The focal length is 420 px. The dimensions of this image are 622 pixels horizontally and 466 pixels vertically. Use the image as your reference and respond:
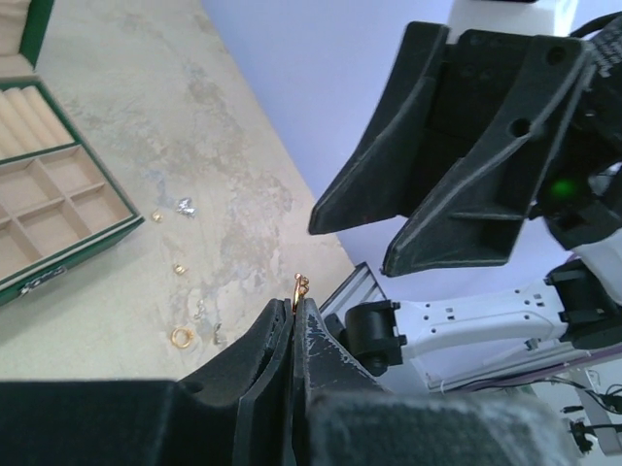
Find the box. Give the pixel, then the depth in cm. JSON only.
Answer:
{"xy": [35, 280], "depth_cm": 31.6}

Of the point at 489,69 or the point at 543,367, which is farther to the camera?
the point at 543,367

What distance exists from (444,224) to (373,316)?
0.373 metres

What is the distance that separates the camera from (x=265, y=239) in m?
0.655

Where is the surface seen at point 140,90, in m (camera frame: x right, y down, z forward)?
(-0.236, -0.197, 0.579)

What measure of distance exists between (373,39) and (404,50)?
1.897 feet

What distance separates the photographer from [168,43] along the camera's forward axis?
0.680 m

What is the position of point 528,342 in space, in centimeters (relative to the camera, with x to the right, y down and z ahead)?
(37.8, 19.0, 71.5)

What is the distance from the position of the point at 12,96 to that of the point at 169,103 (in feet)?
0.874

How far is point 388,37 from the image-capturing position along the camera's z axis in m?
0.716

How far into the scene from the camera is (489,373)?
76.4 cm

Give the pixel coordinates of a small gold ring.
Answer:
[298,282]

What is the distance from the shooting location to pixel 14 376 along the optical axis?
328 mm

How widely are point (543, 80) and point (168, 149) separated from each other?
499 mm

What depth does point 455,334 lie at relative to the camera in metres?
0.499

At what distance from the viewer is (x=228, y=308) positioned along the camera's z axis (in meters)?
0.533

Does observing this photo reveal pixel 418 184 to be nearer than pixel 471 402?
No

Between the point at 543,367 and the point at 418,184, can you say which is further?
the point at 543,367

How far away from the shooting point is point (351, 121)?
78.5 cm
